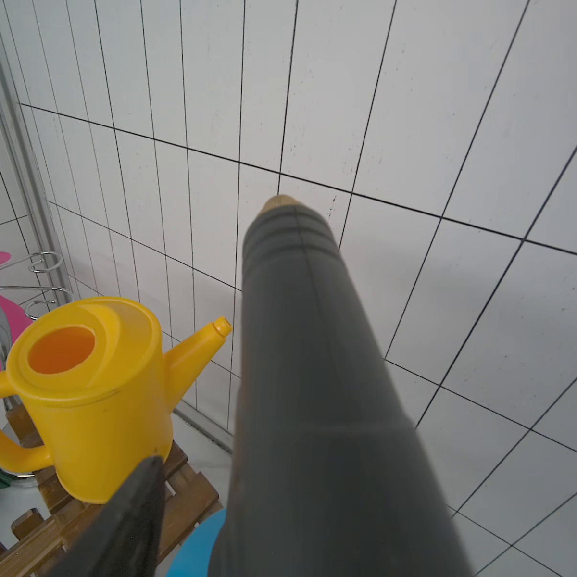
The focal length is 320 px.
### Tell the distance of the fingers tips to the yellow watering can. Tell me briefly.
About 5.6 inches straight-line.

